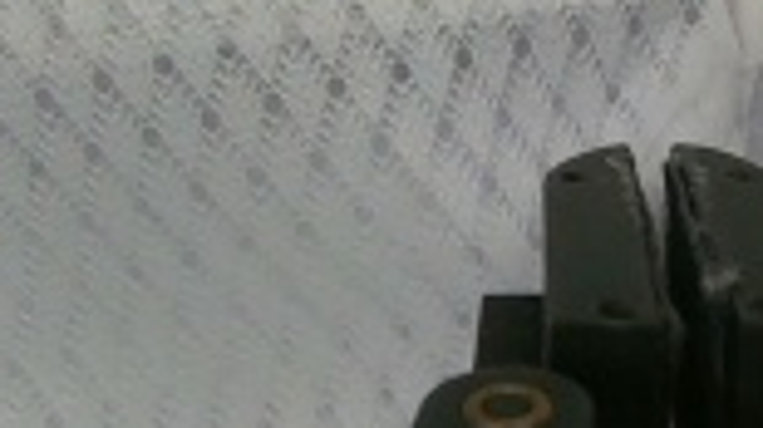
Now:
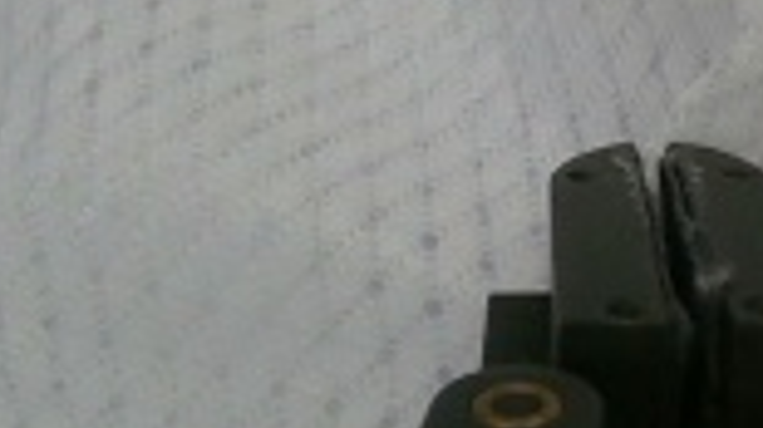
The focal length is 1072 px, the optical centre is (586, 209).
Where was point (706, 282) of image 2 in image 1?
on the gripper
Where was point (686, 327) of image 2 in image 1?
on the gripper
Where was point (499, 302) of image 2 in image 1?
on the gripper
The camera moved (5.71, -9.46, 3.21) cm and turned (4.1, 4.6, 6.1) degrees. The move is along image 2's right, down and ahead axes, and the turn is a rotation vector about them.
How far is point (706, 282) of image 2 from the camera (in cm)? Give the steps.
In image 1: it moves with the camera, so can't triangulate
Depth ≈ 8.0 cm
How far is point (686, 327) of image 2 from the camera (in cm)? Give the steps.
In image 1: it moves with the camera, so can't triangulate
Depth ≈ 7.9 cm
